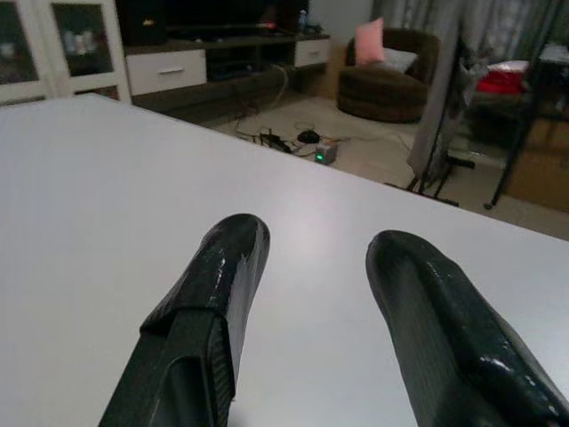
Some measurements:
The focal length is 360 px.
the depth at pixel [302, 365]? [inches] A rough figure will do.
6 inches

Is pixel [355, 182] or is pixel [399, 236] the farther one from the camera?
Pixel [355, 182]

Is pixel [310, 350] farther from the camera than pixel [209, 285]? Reply YES or NO.
YES

Looking at this photo, is pixel [436, 207] or pixel [200, 300] farther from where the picture was taken?
Pixel [436, 207]

how far is pixel [436, 207] from pixel [209, 285] in real life
[inches] A rough figure will do.
11 inches

How far is pixel [302, 365] located from pixel [399, 236]? [inches] A rough figure will do.
4 inches

How far is pixel [310, 350] located from pixel [355, 182]? [inches] A rough figure will do.
8 inches

